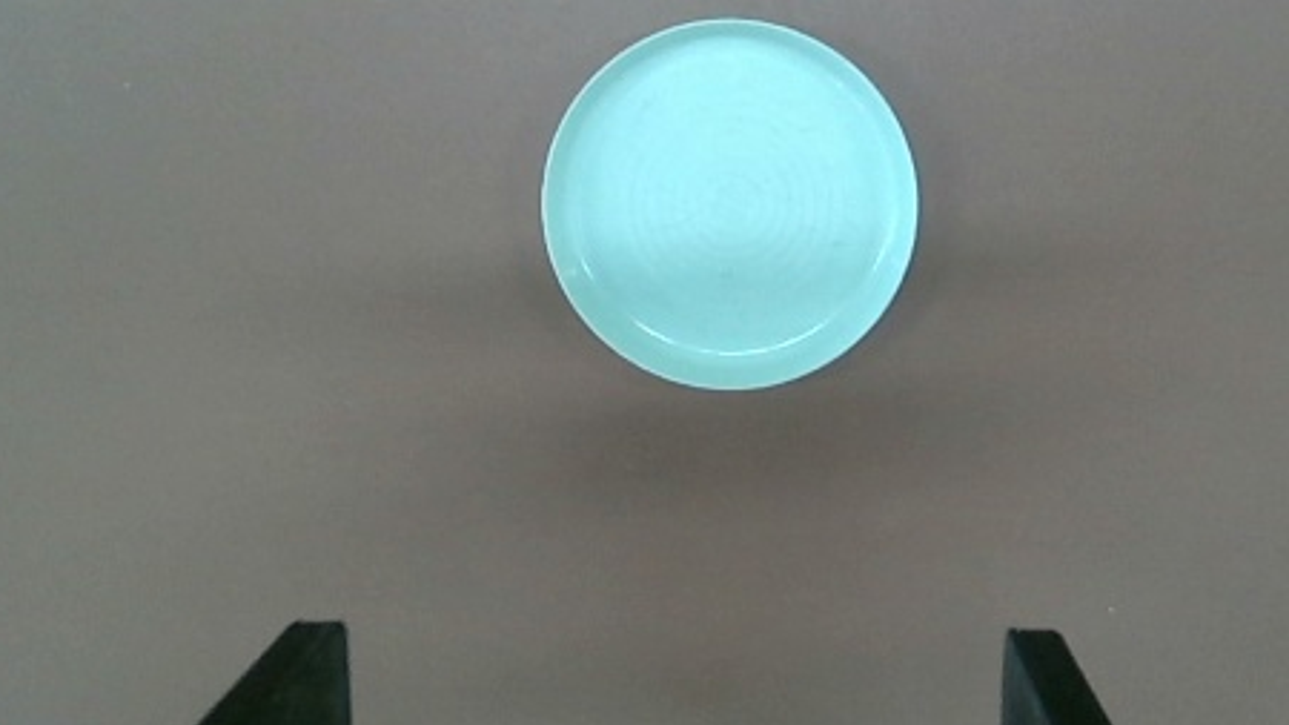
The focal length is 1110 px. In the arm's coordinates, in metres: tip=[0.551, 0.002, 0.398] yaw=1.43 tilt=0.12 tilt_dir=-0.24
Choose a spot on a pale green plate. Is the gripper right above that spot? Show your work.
Pale green plate: at (731, 193)
Where the gripper would land: (738, 191)
Offset right in the image ≈ -0.004 m
Offset up in the image ≈ -0.001 m
Image right, in the arm's axes = (cos(yaw), sin(yaw)) = (cos(1.43), sin(1.43)) = (0.140, 0.990)
Image up, in the arm's axes = (-sin(yaw), cos(yaw)) = (-0.990, 0.140)
Move = offset right · image right + offset up · image up = -0.004 · (0.140, 0.990) + (-0.001) · (-0.990, 0.140) = (0.000, -0.004) m
Goal = tip + move = (0.551, 0.002) + (0.000, -0.004) = (0.551, -0.002) m
Length of the move = √(0.000² + (-0.004)²) = 0.004 m
Lined up (within 0.02 m)? 0.004 < 0.02, so yes
